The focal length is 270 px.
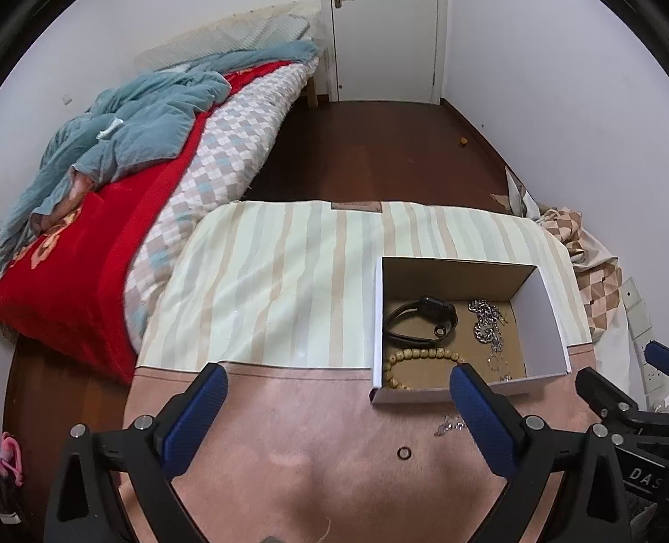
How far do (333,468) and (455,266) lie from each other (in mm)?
220

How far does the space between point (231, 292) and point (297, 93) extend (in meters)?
1.057

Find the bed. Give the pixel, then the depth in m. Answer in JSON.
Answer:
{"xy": [113, 197], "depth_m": 0.398}

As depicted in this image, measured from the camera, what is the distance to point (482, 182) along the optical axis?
3.875ft

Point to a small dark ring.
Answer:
(404,453)

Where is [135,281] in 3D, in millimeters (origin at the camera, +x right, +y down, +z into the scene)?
(-273, 9, 299)

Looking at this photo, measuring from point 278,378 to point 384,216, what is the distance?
0.256 meters

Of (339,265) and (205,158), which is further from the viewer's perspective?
(205,158)

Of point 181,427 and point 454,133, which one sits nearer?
point 181,427

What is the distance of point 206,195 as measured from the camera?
1.440 ft

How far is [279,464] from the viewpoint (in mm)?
197

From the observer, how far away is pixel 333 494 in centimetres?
17.9

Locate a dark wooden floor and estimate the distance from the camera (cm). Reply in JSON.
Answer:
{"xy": [371, 153], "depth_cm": 134.3}

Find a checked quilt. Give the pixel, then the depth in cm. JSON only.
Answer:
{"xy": [229, 131], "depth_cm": 57.5}

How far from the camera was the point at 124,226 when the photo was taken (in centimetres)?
33.0

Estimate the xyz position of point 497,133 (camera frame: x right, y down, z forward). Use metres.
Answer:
(0.914, -0.792, 1.185)

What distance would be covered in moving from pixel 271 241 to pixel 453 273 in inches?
9.19

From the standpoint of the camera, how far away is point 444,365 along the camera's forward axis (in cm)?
24.5

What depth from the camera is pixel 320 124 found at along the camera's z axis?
5.323 feet

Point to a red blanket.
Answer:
(70, 286)

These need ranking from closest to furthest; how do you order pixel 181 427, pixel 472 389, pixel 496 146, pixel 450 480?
pixel 181 427 < pixel 472 389 < pixel 450 480 < pixel 496 146

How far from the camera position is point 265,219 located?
38.8cm

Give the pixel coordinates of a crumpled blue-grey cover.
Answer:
[127,122]
